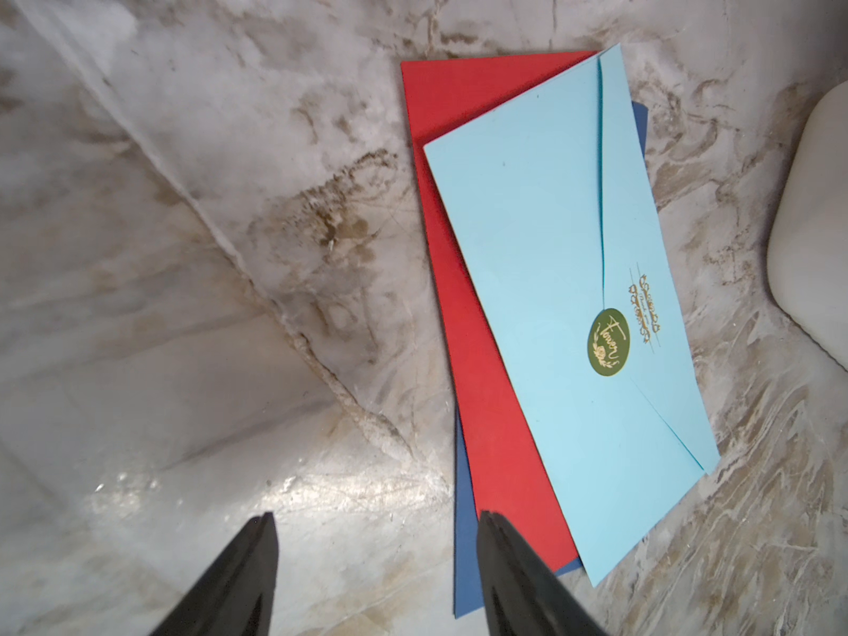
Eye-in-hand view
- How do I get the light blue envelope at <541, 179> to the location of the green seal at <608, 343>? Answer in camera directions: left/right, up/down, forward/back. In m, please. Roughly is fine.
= 0.05 right, 0.07 down, 0.02 forward
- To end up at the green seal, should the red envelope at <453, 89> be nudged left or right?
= right
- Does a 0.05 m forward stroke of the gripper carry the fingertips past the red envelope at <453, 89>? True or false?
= False.
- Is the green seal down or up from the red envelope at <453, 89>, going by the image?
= down
